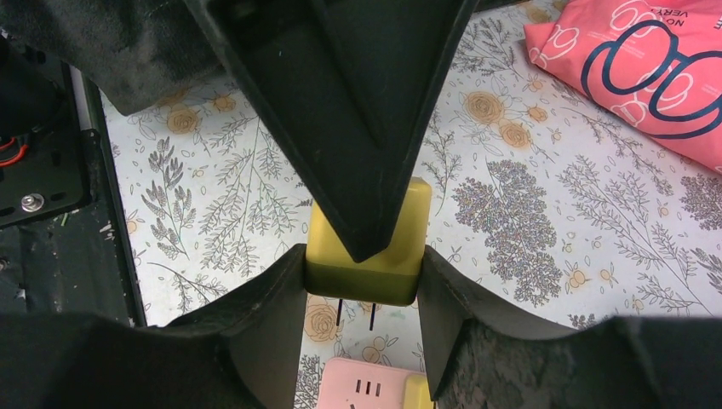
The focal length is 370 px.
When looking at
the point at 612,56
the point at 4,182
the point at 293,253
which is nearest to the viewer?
the point at 293,253

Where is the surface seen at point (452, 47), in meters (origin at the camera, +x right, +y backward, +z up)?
(0.022, -0.093, 0.041)

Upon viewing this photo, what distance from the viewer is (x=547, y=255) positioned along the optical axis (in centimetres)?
30.9

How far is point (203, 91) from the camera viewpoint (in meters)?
0.340

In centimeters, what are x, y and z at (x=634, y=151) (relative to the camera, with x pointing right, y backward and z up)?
(26.9, -36.2, 5.7)

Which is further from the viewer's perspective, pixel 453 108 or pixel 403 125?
pixel 453 108

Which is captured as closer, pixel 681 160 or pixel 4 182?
pixel 4 182

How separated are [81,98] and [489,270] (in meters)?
0.386

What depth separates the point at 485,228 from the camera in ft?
1.028

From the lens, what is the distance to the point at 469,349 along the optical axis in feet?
0.234

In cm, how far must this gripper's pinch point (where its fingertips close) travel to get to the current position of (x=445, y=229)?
17.4

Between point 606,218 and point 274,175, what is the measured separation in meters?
0.297

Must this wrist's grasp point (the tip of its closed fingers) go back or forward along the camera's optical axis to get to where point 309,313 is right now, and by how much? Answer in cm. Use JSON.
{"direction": "forward", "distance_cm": 12.3}

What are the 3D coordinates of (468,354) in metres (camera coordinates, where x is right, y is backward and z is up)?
(0.020, -0.072, -0.029)

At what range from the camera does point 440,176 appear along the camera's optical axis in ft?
1.079

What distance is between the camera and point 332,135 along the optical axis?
3.89 inches

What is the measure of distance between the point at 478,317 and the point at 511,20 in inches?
17.35

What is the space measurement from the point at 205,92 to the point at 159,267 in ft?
0.544

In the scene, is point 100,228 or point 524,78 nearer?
point 100,228

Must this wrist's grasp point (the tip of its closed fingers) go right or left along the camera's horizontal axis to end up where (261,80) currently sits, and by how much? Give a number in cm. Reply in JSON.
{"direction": "left", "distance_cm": 2.4}

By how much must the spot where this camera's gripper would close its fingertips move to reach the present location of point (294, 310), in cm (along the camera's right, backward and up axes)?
(-2.1, 3.6, -1.3)

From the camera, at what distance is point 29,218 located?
27.3 centimetres

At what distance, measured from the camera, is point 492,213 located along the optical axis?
320 millimetres

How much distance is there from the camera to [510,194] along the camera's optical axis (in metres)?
0.329

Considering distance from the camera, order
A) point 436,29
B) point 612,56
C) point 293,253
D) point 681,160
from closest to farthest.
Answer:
point 436,29 → point 293,253 → point 612,56 → point 681,160

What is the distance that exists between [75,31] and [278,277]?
23.8 centimetres

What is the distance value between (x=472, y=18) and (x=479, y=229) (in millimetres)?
254
